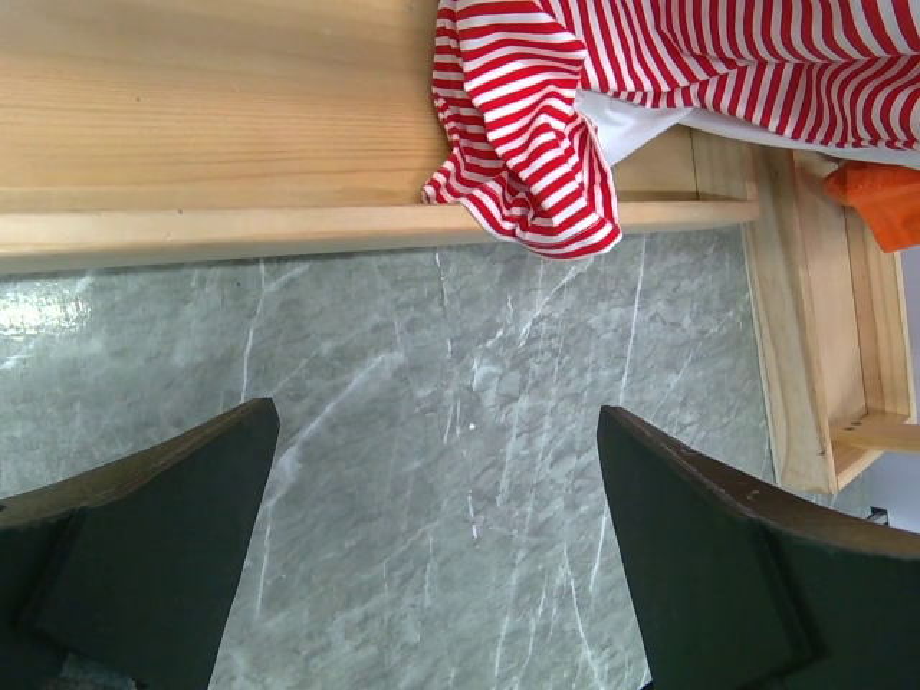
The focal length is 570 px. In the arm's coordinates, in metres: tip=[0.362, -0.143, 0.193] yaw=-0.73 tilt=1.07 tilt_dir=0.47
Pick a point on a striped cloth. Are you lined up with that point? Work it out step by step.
Striped cloth: at (515, 94)
Spot straight below the gripper: (261, 400)
Error right in the image ≈ 0.094 m
Error up in the image ≈ 0.156 m
Image right, in the arm's axes = (cos(yaw), sin(yaw)) = (cos(-0.73), sin(-0.73)) = (0.745, -0.667)
Image up, in the arm's axes = (-sin(yaw), cos(yaw)) = (0.667, 0.745)
Move = error right × image right + error up × image up = 0.094 × (0.745, -0.667) + 0.156 × (0.667, 0.745) = (0.174, 0.054) m
Target = tip + move = (0.362, -0.143) + (0.174, 0.054) = (0.536, -0.089) m
Length of the move = √(0.174² + 0.054²) = 0.182 m
Lined up (within 0.02 m)? 0.182 ≥ 0.02, so no
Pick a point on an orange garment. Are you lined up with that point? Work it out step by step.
Orange garment: at (883, 193)
Spot straight below the gripper: (261, 400)
Error right in the image ≈ 0.322 m
Error up in the image ≈ 0.132 m
Image right, in the arm's axes = (cos(yaw), sin(yaw)) = (cos(-0.73), sin(-0.73)) = (0.745, -0.667)
Image up, in the arm's axes = (-sin(yaw), cos(yaw)) = (0.667, 0.745)
Move = error right × image right + error up × image up = 0.322 × (0.745, -0.667) + 0.132 × (0.667, 0.745) = (0.328, -0.116) m
Target = tip + move = (0.362, -0.143) + (0.328, -0.116) = (0.690, -0.259) m
Length of the move = √(0.328² + (-0.116)²) = 0.348 m
Lined up (within 0.02 m)? 0.348 ≥ 0.02, so no
